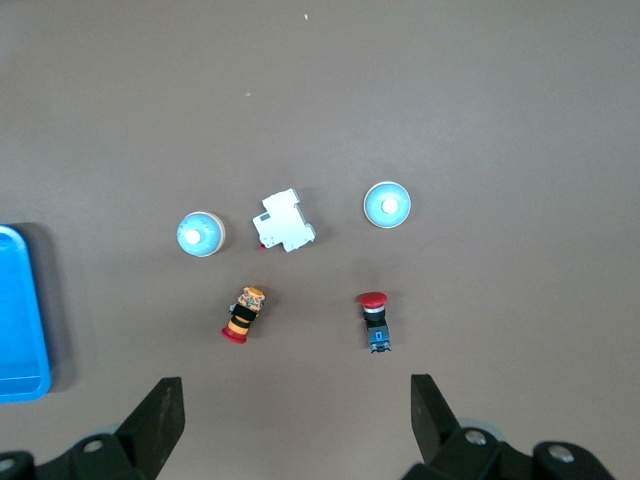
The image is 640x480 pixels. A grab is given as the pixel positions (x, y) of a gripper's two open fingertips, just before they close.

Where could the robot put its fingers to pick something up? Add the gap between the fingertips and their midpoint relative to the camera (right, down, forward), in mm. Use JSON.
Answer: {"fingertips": [[194, 205], [213, 260]], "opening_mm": 82, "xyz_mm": [-166, -12, 542]}

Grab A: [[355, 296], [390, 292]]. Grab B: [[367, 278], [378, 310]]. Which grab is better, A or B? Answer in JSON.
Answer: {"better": "A", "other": "finger_hits_object"}

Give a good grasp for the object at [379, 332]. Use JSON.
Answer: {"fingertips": [[358, 322], [392, 316]]}

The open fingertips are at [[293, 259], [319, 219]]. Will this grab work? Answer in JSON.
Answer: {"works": true}

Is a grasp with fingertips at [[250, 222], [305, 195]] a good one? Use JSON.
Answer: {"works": true}

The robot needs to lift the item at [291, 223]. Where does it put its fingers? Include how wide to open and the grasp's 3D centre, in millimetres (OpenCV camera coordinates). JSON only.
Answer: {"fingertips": [[265, 194], [298, 251]], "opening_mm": 90, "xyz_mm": [-56, -25, 540]}

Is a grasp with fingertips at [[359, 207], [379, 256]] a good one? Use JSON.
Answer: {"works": false, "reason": "slips"}

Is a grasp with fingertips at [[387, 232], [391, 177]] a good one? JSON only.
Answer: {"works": true}

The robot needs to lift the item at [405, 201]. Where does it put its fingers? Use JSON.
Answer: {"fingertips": [[377, 233], [394, 175]]}

